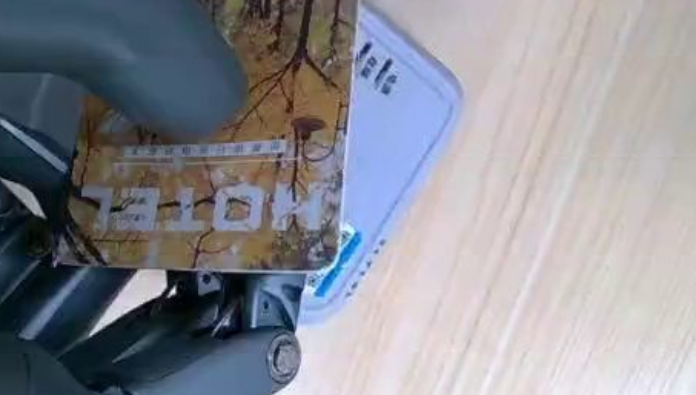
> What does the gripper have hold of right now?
A card with a tree picture
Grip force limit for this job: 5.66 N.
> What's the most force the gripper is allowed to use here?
5.66 N
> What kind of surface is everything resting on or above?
A light wood-grain surface
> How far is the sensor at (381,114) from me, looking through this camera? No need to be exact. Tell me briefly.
I'd say 20 cm.
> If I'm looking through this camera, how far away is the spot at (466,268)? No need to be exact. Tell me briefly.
It's 25 cm away.
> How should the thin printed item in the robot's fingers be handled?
Grip it gently, without bending it
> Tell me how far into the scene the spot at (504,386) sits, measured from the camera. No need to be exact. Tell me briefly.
It's about 28 cm away.
